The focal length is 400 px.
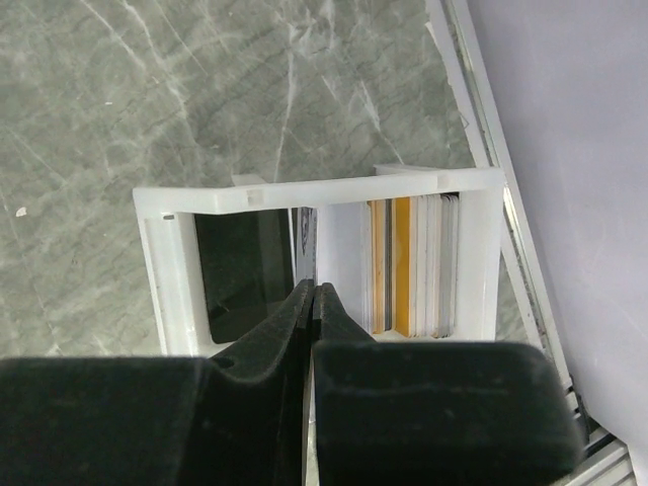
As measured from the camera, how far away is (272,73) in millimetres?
231

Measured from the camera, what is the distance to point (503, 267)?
1.020 feet

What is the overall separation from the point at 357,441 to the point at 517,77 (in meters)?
0.313

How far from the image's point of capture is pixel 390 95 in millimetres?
254

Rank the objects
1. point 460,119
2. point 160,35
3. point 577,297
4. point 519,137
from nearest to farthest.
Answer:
1. point 160,35
2. point 460,119
3. point 519,137
4. point 577,297

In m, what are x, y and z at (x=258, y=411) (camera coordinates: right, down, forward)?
(-0.009, 0.022, 0.050)

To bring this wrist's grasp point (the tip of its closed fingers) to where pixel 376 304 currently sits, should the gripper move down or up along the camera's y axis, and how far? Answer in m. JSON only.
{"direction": "down", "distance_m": 0.021}

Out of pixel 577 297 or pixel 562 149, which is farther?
pixel 577 297

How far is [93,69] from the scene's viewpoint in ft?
0.679

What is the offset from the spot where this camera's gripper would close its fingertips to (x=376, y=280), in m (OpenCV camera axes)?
(0.029, 0.007, 0.082)

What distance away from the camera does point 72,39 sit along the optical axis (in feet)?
0.661

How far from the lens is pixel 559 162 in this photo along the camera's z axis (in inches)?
11.36

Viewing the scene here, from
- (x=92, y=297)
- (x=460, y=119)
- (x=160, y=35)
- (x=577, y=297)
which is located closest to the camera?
(x=160, y=35)

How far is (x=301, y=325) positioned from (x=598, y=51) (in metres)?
0.239

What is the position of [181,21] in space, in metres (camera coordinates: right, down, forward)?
(-0.081, -0.118, 0.213)

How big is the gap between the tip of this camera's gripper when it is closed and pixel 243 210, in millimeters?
48

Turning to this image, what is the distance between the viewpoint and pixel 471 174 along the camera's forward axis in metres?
0.193

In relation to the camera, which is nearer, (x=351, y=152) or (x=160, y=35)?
(x=160, y=35)

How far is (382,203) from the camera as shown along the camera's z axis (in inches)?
8.72

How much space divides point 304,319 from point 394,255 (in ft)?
0.441

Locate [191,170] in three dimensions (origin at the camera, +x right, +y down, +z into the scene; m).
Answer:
(-0.081, -0.040, 0.231)

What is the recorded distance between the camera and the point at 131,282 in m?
0.236

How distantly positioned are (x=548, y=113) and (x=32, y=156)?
320 millimetres

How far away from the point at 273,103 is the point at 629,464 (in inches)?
19.32

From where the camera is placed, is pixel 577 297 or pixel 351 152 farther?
pixel 577 297

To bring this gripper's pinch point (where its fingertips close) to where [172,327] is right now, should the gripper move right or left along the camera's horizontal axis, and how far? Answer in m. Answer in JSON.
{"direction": "left", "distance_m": 0.082}

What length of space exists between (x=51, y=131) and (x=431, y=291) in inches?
8.84
